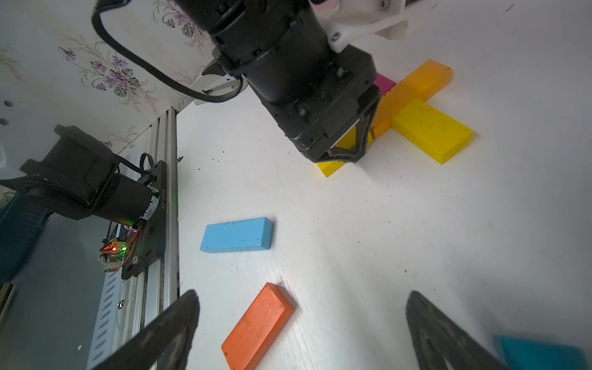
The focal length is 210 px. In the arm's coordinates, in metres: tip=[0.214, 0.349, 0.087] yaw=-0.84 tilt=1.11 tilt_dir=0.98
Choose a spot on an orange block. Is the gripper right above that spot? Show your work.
Orange block: at (247, 343)
Going straight down, the gripper lands at: (344, 314)
Error right in the image: about -0.076 m
Error up in the image: about -0.018 m
Image right, in the arm's axes = (cos(yaw), sin(yaw)) = (cos(-0.84), sin(-0.84)) = (0.667, -0.745)
Image up, in the arm's axes = (-sin(yaw), cos(yaw)) = (0.745, 0.667)
Move = error right * image right + error up * image up = -0.076 * (0.667, -0.745) + (-0.018) * (0.745, 0.667) = (-0.064, 0.045) m
Target = tip + move = (0.214, 0.349) + (-0.064, 0.045) = (0.150, 0.394) m
Distance to move = sqrt((-0.064)^2 + 0.045^2) = 0.078 m
Lined up (within 0.02 m)? 0.078 >= 0.02, so no
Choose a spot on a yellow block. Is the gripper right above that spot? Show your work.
Yellow block: at (436, 133)
Going straight down, the gripper lands at: (344, 314)
Error right in the image: about 0.098 m
Error up in the image: about 0.122 m
Image right, in the arm's axes = (cos(yaw), sin(yaw)) = (cos(-0.84), sin(-0.84)) = (0.667, -0.745)
Image up, in the arm's axes = (-sin(yaw), cos(yaw)) = (0.745, 0.667)
Move = error right * image right + error up * image up = 0.098 * (0.667, -0.745) + 0.122 * (0.745, 0.667) = (0.156, 0.008) m
Target = tip + move = (0.214, 0.349) + (0.156, 0.008) = (0.370, 0.357) m
Distance to move = sqrt(0.156^2 + 0.008^2) = 0.156 m
Lined up (within 0.02 m)? 0.156 >= 0.02, so no
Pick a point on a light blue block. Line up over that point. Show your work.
Light blue block: at (247, 234)
Going straight down, the gripper lands at: (344, 314)
Error right in the image: about -0.089 m
Error up in the image: about 0.067 m
Image right, in the arm's axes = (cos(yaw), sin(yaw)) = (cos(-0.84), sin(-0.84)) = (0.667, -0.745)
Image up, in the arm's axes = (-sin(yaw), cos(yaw)) = (0.745, 0.667)
Move = error right * image right + error up * image up = -0.089 * (0.667, -0.745) + 0.067 * (0.745, 0.667) = (-0.009, 0.111) m
Target = tip + move = (0.214, 0.349) + (-0.009, 0.111) = (0.205, 0.460) m
Distance to move = sqrt((-0.009)^2 + 0.111^2) = 0.111 m
Lined up to begin with (within 0.02 m)? 0.111 >= 0.02, so no
